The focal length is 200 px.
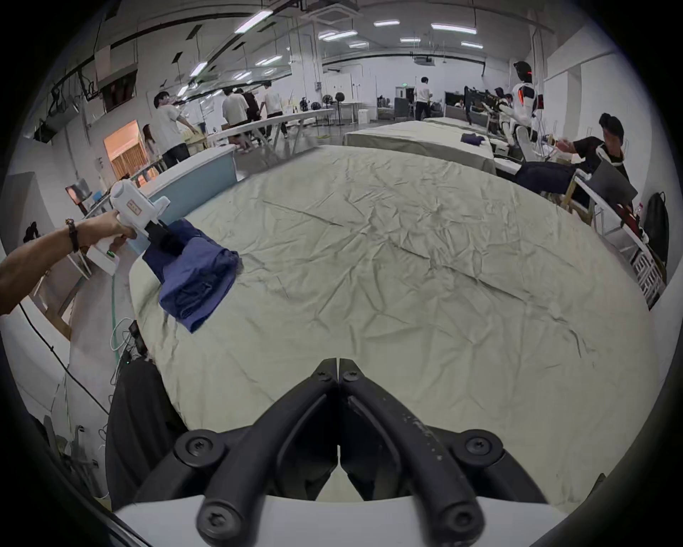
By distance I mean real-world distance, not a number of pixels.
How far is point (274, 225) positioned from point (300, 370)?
350 mm

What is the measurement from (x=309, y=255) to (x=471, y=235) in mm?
358

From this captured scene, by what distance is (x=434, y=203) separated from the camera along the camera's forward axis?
0.484m

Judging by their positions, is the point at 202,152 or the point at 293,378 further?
the point at 202,152

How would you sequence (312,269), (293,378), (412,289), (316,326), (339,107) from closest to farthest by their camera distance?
1. (293,378)
2. (316,326)
3. (412,289)
4. (312,269)
5. (339,107)

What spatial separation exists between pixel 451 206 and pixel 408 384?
46.5cm

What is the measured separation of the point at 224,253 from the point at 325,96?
288.13 inches

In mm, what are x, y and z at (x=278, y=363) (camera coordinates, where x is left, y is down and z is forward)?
(86, 122, 249)

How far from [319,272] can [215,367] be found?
0.770ft

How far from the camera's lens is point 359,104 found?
508.5 centimetres

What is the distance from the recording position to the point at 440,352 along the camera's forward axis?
0.240 meters

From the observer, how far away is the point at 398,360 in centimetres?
24.0

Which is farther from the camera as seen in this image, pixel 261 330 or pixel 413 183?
pixel 413 183

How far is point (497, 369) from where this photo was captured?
0.206m

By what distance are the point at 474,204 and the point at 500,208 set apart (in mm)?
99

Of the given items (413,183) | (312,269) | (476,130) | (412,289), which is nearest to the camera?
(412,289)

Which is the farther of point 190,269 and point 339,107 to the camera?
point 339,107

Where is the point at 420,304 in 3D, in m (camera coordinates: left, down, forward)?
(-0.120, 0.046, 0.292)

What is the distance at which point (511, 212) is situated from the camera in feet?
1.491

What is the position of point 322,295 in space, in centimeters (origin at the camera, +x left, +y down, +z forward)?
(3.2, 3.4, 32.0)

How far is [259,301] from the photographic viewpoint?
321 mm

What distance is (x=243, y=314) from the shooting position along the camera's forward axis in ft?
1.000

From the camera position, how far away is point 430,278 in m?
0.323
